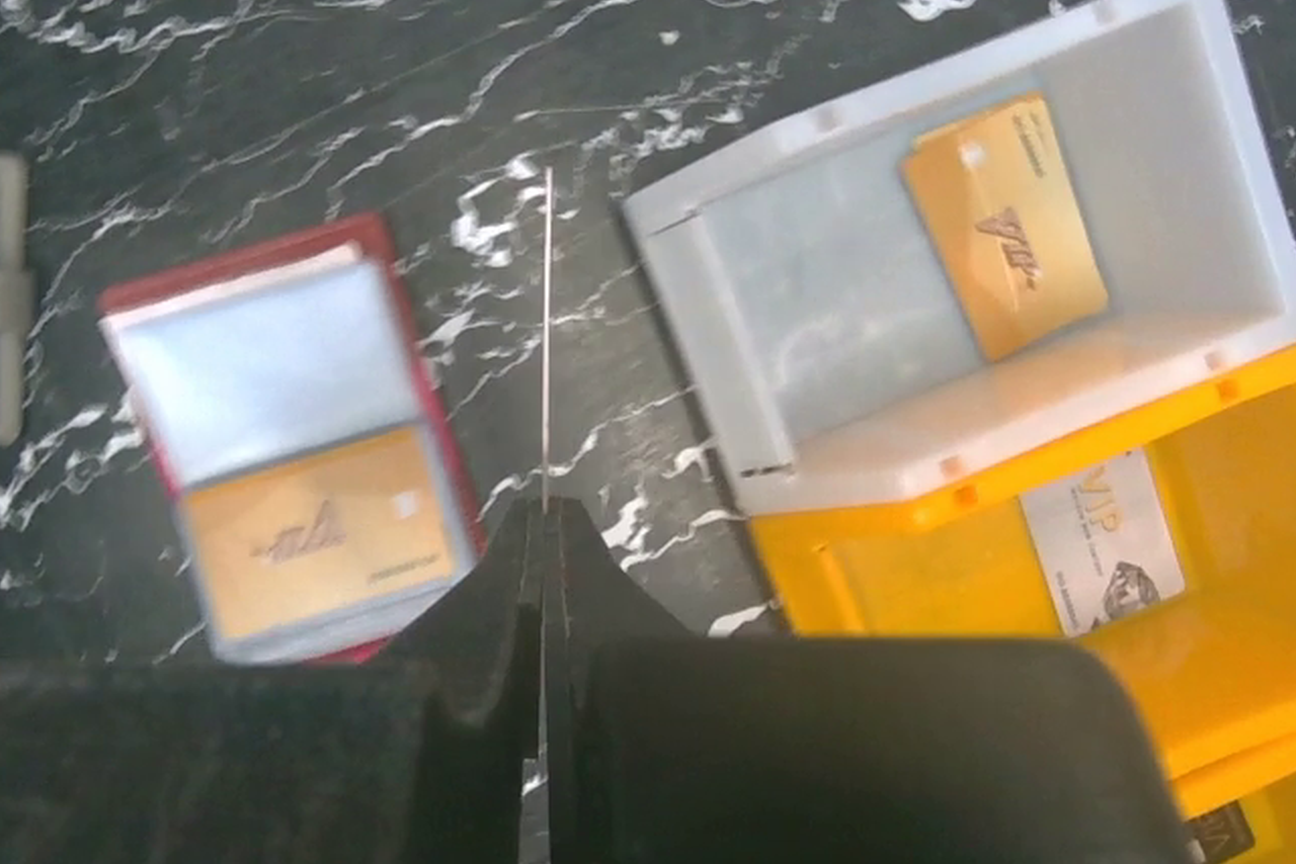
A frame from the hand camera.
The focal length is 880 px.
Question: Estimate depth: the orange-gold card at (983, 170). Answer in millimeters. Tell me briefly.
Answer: The orange-gold card at (983, 170) is at a depth of 331 mm.

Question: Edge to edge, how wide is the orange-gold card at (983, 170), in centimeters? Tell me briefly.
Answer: The physical width of the orange-gold card at (983, 170) comes out to 5.7 cm.

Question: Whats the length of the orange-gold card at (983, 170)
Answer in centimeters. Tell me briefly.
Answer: Measured end to end, the orange-gold card at (983, 170) is approximately 8.8 cm.

